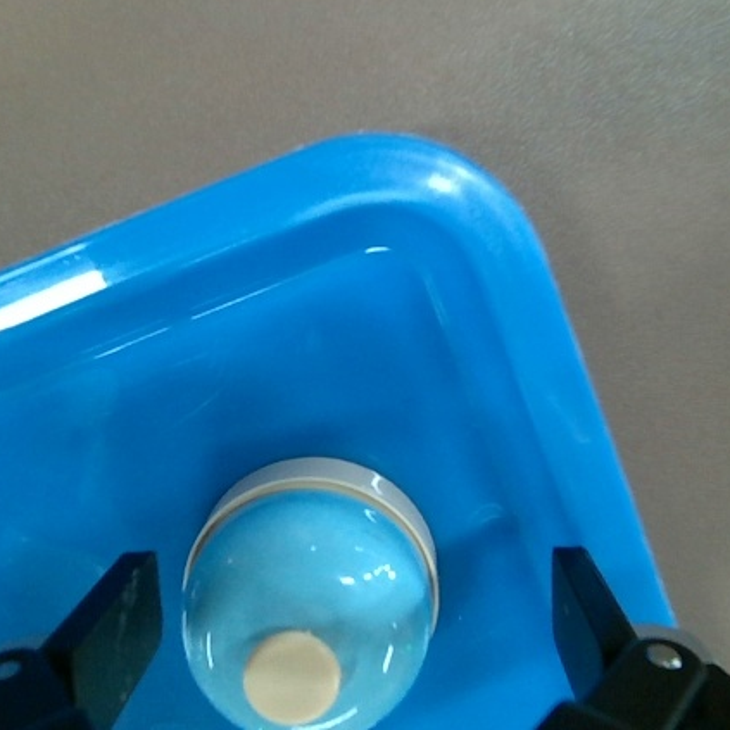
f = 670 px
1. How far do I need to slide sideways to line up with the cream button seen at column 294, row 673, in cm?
1.0 cm left
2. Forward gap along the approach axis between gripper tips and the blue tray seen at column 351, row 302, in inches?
0.4 in
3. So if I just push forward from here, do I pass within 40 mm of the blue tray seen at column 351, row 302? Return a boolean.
false
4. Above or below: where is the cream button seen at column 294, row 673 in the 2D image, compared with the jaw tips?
below
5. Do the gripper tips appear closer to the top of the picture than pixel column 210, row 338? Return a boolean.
false
